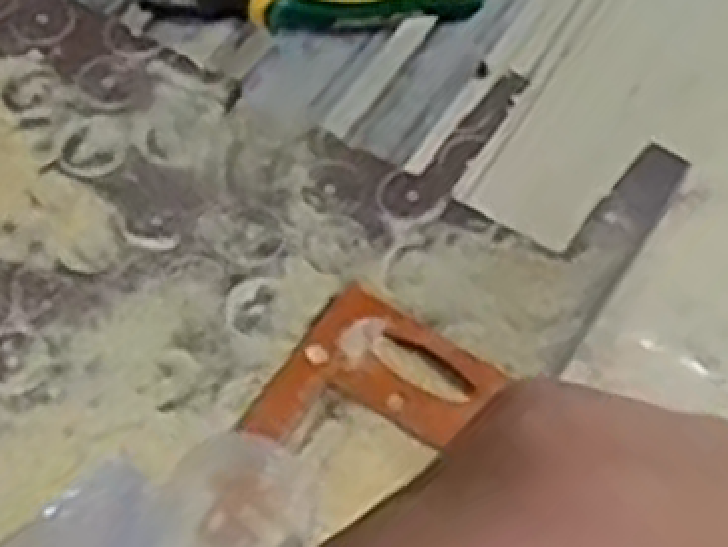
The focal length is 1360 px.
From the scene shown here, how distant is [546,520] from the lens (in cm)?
19.1

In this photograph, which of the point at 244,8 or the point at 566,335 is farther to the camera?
the point at 244,8

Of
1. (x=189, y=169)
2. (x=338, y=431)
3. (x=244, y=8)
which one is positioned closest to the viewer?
(x=338, y=431)

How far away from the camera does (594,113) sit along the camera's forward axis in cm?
203.4

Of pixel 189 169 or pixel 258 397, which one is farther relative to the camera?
pixel 189 169

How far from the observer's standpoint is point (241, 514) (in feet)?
0.798

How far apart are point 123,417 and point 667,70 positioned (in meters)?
1.530

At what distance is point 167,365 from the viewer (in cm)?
66.2

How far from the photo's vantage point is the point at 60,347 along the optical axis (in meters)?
0.665

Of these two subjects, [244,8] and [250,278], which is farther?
[244,8]

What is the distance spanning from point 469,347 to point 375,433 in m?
0.069

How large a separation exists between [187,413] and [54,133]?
0.183 metres

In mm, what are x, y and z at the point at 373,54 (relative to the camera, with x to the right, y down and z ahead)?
(6, -128, 795)

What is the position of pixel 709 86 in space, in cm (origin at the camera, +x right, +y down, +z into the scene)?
(50.8, -27.6, 201.2)

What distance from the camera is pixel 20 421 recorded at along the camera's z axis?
0.645m

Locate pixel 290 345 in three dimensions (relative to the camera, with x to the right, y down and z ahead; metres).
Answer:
(-0.036, 0.036, 0.667)

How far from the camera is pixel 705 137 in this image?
2046mm

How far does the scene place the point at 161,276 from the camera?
0.689 m

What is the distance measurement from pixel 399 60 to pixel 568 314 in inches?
7.96

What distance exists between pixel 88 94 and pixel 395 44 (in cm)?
18.1

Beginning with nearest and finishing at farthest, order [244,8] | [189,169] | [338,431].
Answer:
[338,431], [189,169], [244,8]

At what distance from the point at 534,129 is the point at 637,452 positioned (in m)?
1.884

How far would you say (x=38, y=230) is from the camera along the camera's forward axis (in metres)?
0.697
